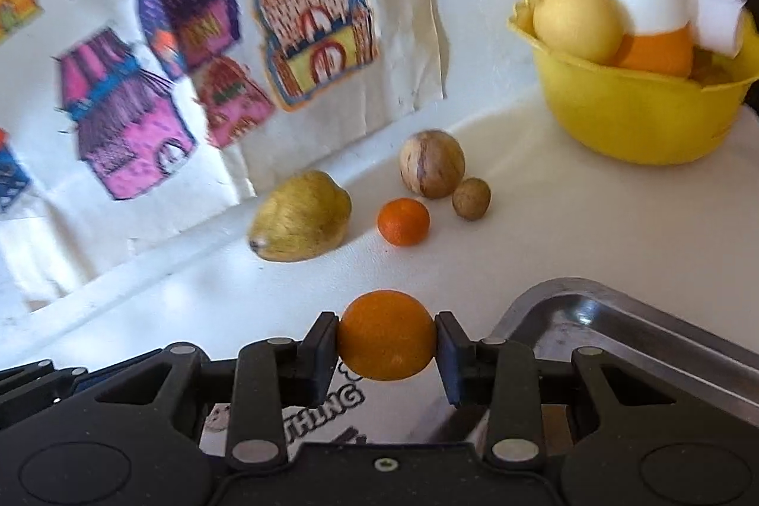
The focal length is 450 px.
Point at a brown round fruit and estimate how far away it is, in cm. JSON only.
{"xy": [432, 157], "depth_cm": 30.9}
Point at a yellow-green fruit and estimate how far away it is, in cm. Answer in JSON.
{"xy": [300, 221], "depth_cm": 27.7}
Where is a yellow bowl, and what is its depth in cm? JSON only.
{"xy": [636, 117], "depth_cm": 25.3}
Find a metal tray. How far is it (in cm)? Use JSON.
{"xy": [557, 317], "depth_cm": 23.3}
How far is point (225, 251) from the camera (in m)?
0.329
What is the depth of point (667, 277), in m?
0.234
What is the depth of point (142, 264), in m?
0.307
